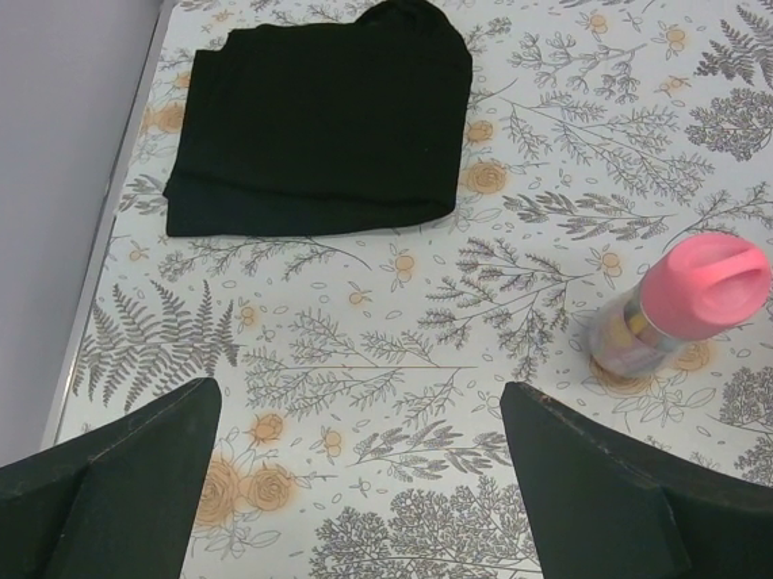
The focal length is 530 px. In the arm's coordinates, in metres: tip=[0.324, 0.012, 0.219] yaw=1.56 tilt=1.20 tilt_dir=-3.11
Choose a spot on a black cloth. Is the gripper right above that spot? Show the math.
Black cloth: at (322, 129)
Going straight down, the gripper lands at: (396, 457)
Offset right in the picture ≈ -0.052 m
Offset up in the picture ≈ 0.235 m
Picture right, in the arm's axes = (cos(yaw), sin(yaw)) = (cos(1.56), sin(1.56)) = (0.011, 1.000)
Picture up, in the arm's axes = (-sin(yaw), cos(yaw)) = (-1.000, 0.011)
Move = offset right × picture right + offset up × picture up = -0.052 × (0.011, 1.000) + 0.235 × (-1.000, 0.011) = (-0.236, -0.049) m
New position = tip + move = (0.324, 0.012) + (-0.236, -0.049) = (0.088, -0.037) m
Length of the move = √((-0.236)² + (-0.049)²) = 0.241 m
Lined up (within 0.02 m)? 0.241 ≥ 0.02, so no
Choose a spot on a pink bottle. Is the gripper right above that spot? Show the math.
Pink bottle: at (710, 283)
Going straight down, the gripper lands at: (396, 457)
Offset right in the picture ≈ 0.134 m
Offset up in the picture ≈ 0.056 m
Picture right, in the arm's axes = (cos(yaw), sin(yaw)) = (cos(1.56), sin(1.56)) = (0.011, 1.000)
Picture up, in the arm's axes = (-sin(yaw), cos(yaw)) = (-1.000, 0.011)
Move = offset right × picture right + offset up × picture up = 0.134 × (0.011, 1.000) + 0.056 × (-1.000, 0.011) = (-0.055, 0.135) m
New position = tip + move = (0.324, 0.012) + (-0.055, 0.135) = (0.269, 0.147) m
Length of the move = √((-0.055)² + 0.135²) = 0.146 m
Lined up (within 0.02 m)? 0.146 ≥ 0.02, so no
